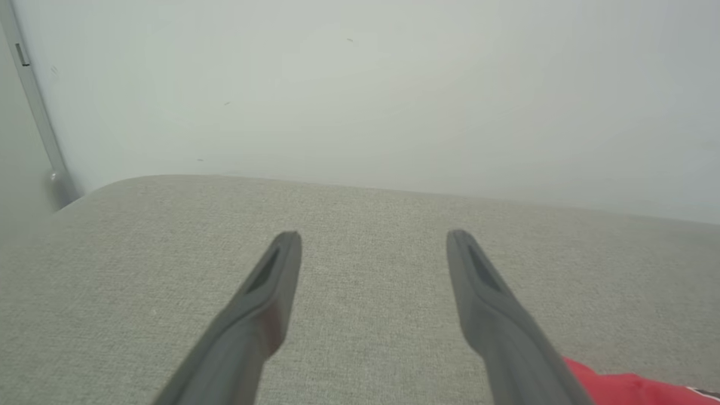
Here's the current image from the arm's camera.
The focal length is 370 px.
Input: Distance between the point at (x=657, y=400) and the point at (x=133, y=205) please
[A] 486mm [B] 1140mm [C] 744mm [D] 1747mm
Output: [A] 486mm
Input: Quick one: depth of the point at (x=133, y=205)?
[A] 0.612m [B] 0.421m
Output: [B] 0.421m
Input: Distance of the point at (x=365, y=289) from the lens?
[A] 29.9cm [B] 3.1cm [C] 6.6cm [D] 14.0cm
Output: [A] 29.9cm
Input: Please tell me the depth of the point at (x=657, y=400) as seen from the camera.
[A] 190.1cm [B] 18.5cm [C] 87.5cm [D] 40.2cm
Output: [B] 18.5cm
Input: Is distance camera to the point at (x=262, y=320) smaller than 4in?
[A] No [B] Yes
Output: [B] Yes
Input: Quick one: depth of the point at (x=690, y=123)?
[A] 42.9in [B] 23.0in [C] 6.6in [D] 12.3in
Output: [B] 23.0in
